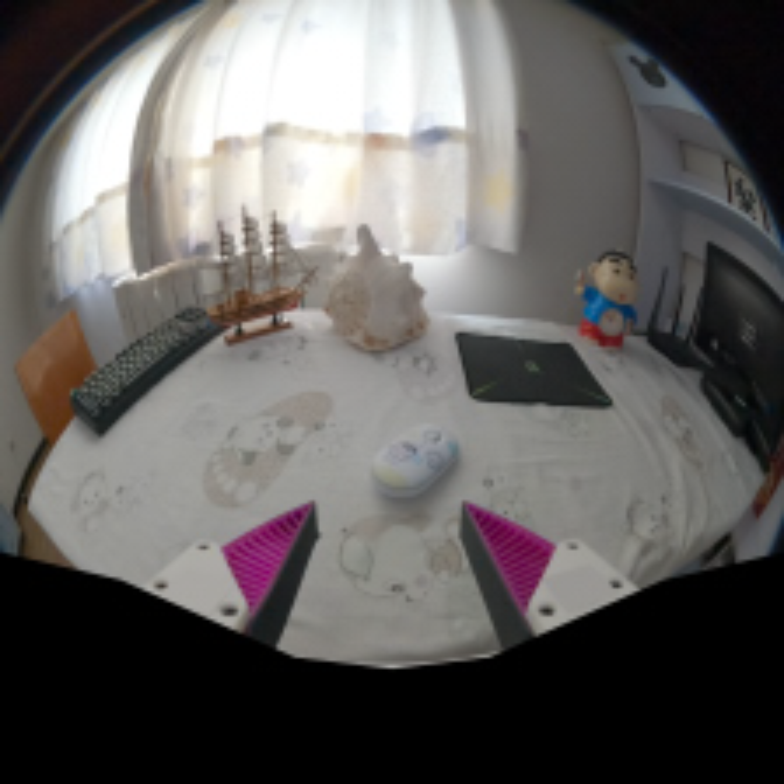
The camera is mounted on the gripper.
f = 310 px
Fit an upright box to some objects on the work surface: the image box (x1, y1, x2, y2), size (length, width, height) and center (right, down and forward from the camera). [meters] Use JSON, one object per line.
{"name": "white computer mouse", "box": [371, 424, 458, 497], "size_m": [0.095, 0.054, 0.023], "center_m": [0.024, 0.068, 0.290]}

